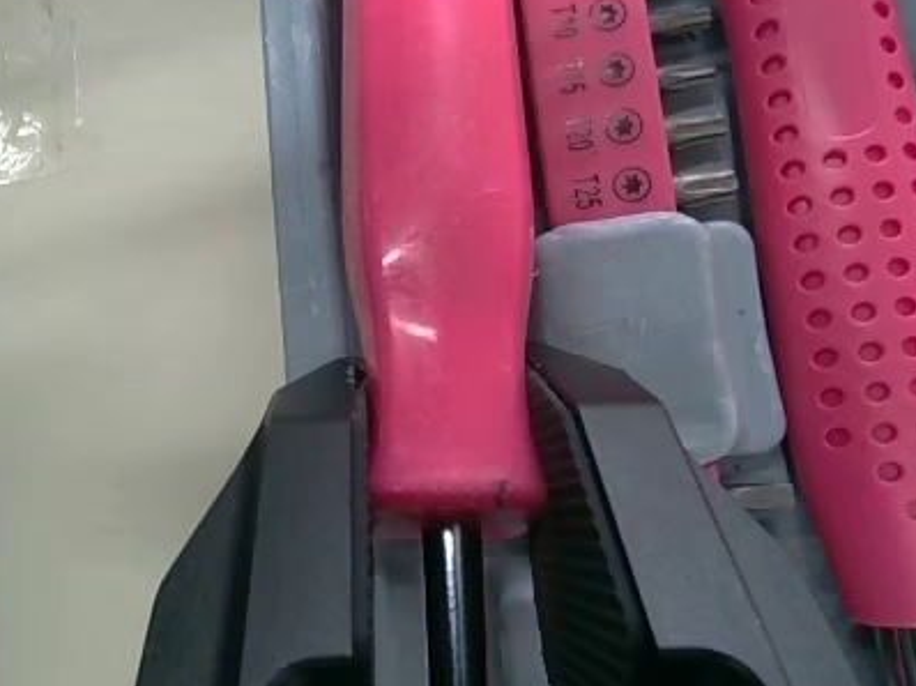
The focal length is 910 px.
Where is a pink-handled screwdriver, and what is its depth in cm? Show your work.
Location: (443, 208)
Edges: (364, 350), (523, 344)
Apparent span = √((523 − 364)² + (350 − 344)²) = 159 px
True span ≈ 1.6 cm
Depth = focal length × true span / apparent span = 910 × 1.6 / 159 = 9.2 cm
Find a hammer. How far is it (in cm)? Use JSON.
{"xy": [818, 162], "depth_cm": 10.9}
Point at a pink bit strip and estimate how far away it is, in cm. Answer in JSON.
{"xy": [611, 47], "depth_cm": 11.8}
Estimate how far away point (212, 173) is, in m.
0.14
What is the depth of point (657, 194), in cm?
11.4
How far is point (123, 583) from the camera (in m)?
0.14
